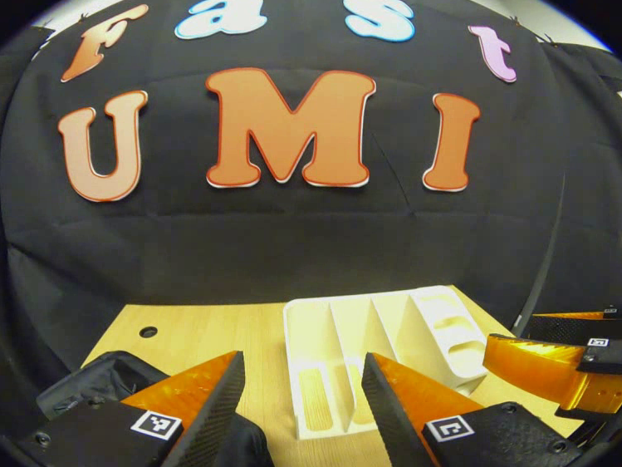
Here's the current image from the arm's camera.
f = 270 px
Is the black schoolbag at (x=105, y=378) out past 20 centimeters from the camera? yes
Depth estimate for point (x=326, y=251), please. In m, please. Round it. Estimated at 0.69 meters.
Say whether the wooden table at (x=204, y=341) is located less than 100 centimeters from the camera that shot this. yes
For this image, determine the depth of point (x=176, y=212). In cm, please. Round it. The depth is 58 centimeters.
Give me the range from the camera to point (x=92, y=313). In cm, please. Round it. It's roughly 65 centimeters from the lens.
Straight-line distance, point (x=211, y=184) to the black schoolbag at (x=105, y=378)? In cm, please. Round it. Roughly 51 centimeters.
